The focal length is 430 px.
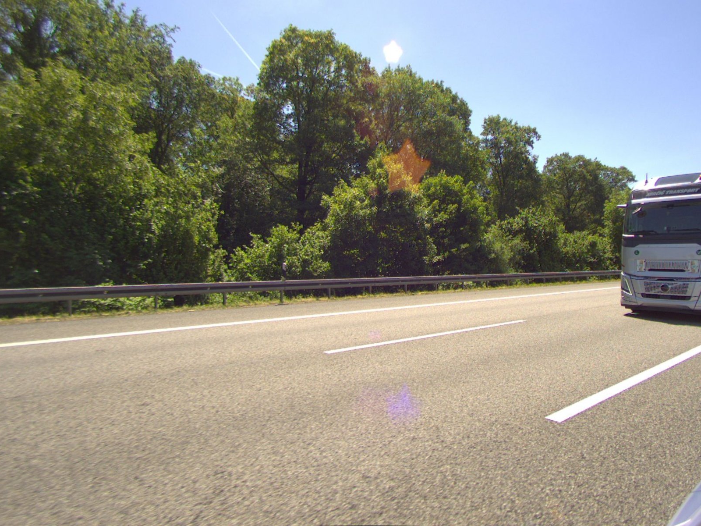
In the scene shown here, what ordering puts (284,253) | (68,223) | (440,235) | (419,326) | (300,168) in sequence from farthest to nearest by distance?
(300,168)
(440,235)
(284,253)
(68,223)
(419,326)

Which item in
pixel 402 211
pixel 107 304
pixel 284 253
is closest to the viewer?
pixel 107 304

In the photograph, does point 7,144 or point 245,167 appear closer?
point 7,144

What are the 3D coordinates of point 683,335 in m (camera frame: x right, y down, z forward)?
(6.43, 1.34, 8.10)

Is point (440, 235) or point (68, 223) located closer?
point (68, 223)

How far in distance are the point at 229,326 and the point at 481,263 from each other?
68.4 feet

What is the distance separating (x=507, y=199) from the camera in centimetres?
6640

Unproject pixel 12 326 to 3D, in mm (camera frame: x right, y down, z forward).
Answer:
(-7051, 1280, 9478)

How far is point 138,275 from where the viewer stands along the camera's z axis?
15952 mm

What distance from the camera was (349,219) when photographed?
22152mm

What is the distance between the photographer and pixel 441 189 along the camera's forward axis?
1189 inches

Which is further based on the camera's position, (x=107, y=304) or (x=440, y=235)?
(x=440, y=235)

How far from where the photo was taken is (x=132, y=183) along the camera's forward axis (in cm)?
1578

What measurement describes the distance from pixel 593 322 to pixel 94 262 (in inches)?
565

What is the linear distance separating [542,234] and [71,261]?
2881 centimetres

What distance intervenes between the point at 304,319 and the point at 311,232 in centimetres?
1331

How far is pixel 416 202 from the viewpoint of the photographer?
23.5 meters

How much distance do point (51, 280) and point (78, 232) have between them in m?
1.58

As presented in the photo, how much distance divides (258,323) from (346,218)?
13134 mm

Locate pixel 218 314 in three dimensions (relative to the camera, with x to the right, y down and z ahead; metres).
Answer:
(-3.38, 1.27, 11.43)

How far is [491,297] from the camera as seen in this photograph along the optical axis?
15.9 meters

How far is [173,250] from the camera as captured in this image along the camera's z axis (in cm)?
1630

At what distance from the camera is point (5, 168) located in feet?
45.2
